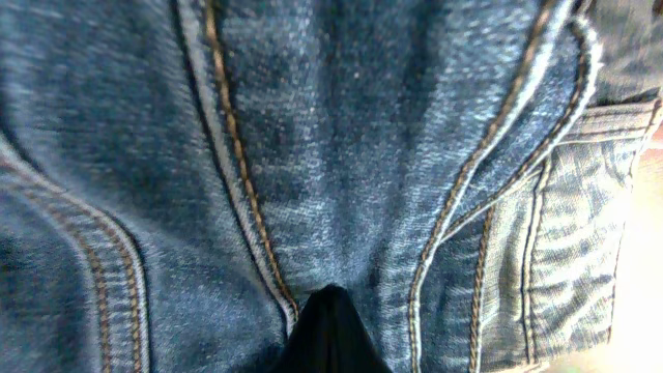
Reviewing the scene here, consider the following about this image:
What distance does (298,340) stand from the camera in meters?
0.065

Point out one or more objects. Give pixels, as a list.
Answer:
- denim (343, 155)
